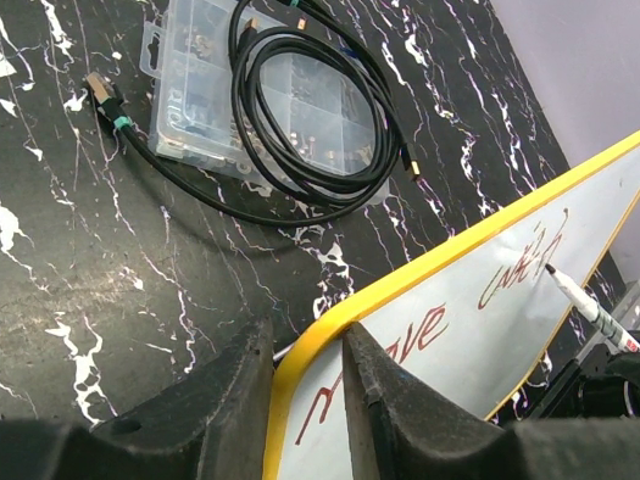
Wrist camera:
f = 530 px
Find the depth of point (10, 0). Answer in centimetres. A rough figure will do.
35 cm.

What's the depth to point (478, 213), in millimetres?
604 mm.

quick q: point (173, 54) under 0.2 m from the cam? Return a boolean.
False

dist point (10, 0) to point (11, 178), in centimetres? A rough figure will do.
13 cm.

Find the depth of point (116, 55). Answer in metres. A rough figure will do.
0.39 m.

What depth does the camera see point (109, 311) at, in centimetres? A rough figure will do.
33 cm.

